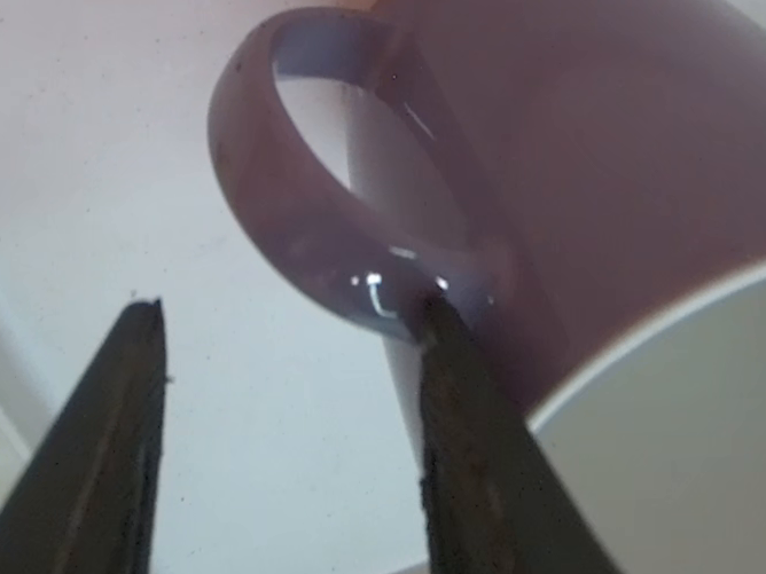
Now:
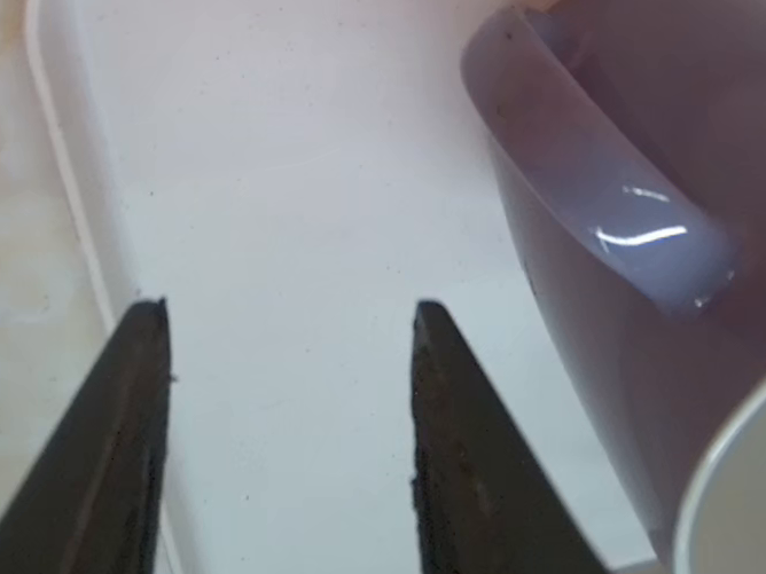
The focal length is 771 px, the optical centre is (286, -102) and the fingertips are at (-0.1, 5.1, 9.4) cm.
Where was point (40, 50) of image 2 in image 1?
out of view
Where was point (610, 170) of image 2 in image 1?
[318, 222]
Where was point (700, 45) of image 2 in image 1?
[514, 27]
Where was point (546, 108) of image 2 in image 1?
[263, 157]
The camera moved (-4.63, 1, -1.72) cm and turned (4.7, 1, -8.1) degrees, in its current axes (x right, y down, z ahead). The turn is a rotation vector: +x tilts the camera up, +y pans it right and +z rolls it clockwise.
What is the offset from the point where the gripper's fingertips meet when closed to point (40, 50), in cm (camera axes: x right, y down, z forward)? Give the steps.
Match in image 1: out of view, so can't triangulate
Estimated depth ≈ 15.5 cm
Right of the camera ≈ -4.9 cm
Down from the camera ≈ 2.9 cm
Offset = (right, down, depth) − fingertips = (-4.9, 2.9, 15.5) − (-0.1, 5.1, 9.4) = (-4.8, -2.2, 6.1) cm
Would the fingertips close on that exact spot? no
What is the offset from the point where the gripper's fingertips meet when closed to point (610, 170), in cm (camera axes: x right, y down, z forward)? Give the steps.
Match in image 1: (318, 222)
Lens distortion: small
With the camera's turn undone = (318, 222) rotated by (-4.7, -1, 8.1) degrees = (253, 299)
Disparity in x = 253 − 610 = -357 px
Pixels from centre = 253 − 286 = -33 px
Depth = (focal length × move right − pixels from centre × move ahead) / disparity = (771 × (-4.63) − (-33) × (-1.72)) / (-357) = (-3569.73 − 56.76) / (-357) = -3626.49 / (-357) = 10.2 cm
Right of the camera ≈ 4.3 cm
Down from the camera ≈ 3.4 cm
Offset = (right, down, depth) − fingertips = (4.3, 3.4, 10.2) − (-0.1, 5.1, 9.4) = (4.4, -1.7, 0.8) cm
Would the fingertips close on that exact spot? maybe
